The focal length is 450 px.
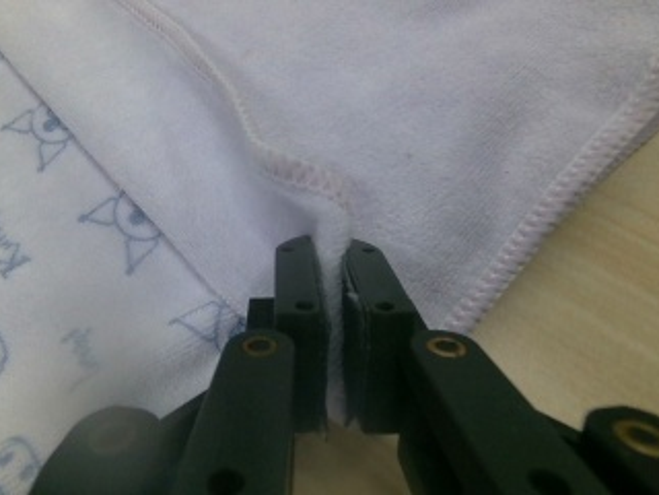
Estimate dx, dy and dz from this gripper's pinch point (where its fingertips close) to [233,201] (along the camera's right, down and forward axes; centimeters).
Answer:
(-2.6, -2.0, 1.7)

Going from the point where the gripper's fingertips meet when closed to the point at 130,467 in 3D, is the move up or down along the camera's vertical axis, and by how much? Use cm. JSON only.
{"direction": "down", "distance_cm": 1.8}

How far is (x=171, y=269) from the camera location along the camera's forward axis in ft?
0.39

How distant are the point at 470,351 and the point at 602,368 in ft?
0.24

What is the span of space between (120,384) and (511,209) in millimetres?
101

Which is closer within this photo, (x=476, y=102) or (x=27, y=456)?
(x=27, y=456)

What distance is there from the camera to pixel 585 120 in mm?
112

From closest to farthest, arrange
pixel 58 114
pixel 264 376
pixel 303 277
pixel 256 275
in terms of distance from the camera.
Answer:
pixel 264 376
pixel 303 277
pixel 256 275
pixel 58 114

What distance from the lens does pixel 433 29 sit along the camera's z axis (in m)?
0.14

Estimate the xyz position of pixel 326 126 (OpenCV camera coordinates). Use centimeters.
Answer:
(-0.1, -3.7, 13.7)

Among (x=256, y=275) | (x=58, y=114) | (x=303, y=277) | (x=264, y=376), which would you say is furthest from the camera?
(x=58, y=114)

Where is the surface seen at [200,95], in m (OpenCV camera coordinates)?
(-0.046, -0.054, 0.156)

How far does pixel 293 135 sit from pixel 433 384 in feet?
0.31

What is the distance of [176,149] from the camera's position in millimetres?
145

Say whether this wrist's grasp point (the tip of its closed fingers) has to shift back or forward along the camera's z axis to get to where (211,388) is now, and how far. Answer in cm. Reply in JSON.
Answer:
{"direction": "back", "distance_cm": 5.3}

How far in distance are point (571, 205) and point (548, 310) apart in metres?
0.04

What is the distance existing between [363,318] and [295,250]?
26 mm

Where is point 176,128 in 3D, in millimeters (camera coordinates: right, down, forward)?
(-53, -41, 150)

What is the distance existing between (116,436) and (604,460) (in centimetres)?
5.8

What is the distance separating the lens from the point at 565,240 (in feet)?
0.45

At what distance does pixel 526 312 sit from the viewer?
130mm

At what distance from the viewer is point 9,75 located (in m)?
0.17

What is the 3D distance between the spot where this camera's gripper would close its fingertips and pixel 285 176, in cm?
2.8

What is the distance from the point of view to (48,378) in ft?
0.34

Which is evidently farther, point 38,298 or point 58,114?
point 58,114

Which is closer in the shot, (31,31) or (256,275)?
(256,275)

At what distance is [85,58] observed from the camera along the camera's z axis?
0.546ft
